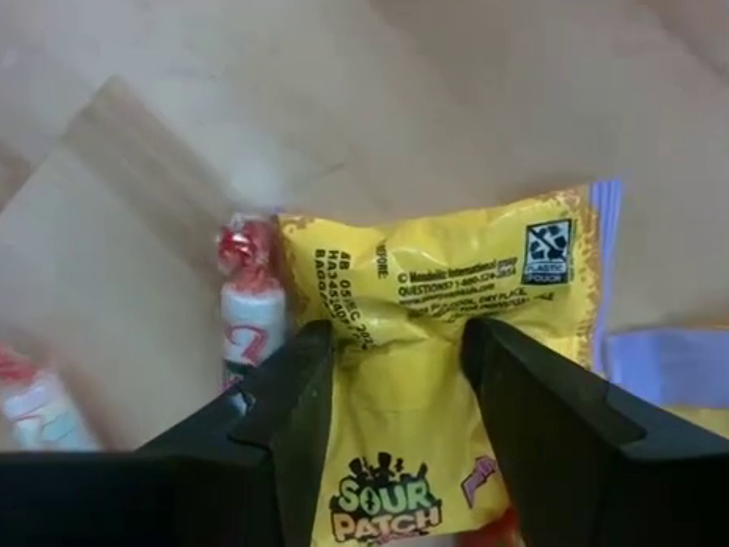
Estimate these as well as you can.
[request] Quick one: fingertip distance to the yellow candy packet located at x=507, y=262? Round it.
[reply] 3cm from the fingertips.
